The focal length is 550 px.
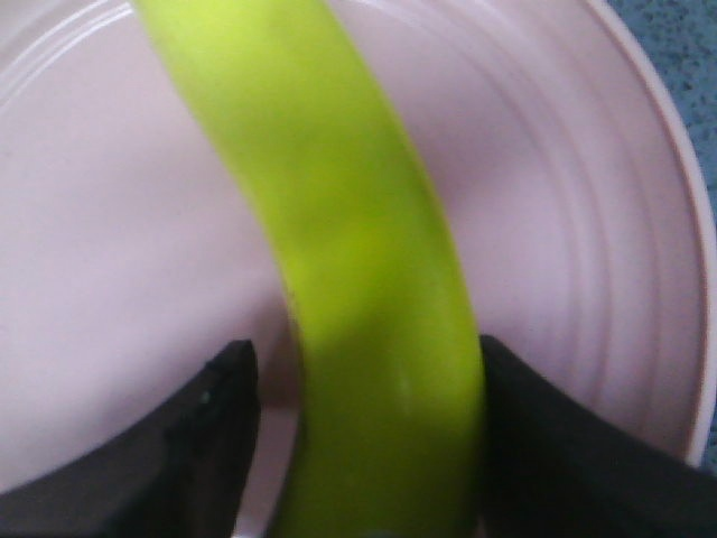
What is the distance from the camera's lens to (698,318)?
0.122 m

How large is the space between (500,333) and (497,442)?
0.128 feet

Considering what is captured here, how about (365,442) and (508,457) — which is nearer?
(508,457)

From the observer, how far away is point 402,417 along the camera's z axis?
11.1 cm

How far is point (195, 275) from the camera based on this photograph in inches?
5.27

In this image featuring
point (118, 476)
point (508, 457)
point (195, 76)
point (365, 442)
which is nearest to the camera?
point (118, 476)

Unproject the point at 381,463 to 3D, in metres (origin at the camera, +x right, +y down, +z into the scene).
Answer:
(0.004, 0.044, 0.113)

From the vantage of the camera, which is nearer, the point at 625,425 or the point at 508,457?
the point at 508,457

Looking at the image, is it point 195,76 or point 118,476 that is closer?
point 118,476

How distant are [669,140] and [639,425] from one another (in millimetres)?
64

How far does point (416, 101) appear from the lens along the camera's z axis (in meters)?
0.142

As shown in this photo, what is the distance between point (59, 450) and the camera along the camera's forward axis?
125 mm

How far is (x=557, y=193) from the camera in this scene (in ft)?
0.440

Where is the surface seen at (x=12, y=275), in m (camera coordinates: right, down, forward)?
(-0.082, 0.007, 0.132)

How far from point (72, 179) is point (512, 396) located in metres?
0.113

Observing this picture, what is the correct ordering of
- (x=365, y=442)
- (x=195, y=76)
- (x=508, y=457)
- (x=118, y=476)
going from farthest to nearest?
(x=195, y=76)
(x=365, y=442)
(x=508, y=457)
(x=118, y=476)

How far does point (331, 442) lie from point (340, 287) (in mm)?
33

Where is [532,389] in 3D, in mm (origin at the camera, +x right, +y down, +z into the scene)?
(28, 23, 90)

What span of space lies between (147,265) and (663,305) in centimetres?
12.0

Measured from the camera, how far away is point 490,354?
10.5 cm

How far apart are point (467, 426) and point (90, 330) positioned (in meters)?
0.089

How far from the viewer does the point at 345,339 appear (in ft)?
0.383

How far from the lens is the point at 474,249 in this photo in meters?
0.135
